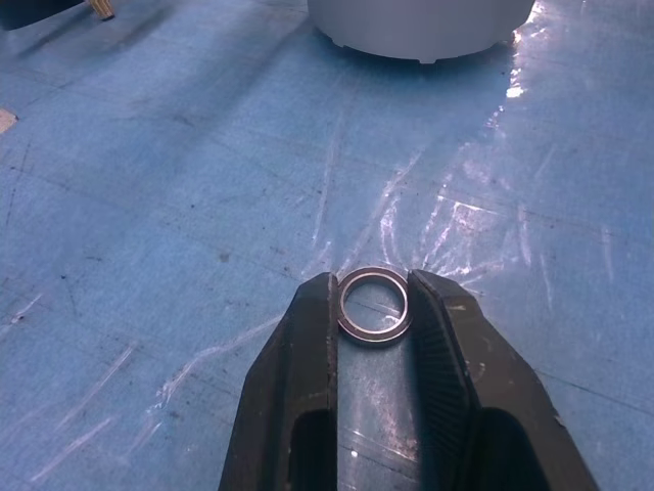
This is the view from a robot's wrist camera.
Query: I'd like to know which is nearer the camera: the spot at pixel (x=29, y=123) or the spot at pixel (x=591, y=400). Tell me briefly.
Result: Should be the spot at pixel (x=591, y=400).
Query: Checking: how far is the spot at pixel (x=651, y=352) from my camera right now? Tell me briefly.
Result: Estimated at 9.1 centimeters.
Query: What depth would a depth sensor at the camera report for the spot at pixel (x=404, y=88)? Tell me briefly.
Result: 15.5 centimeters from the camera.
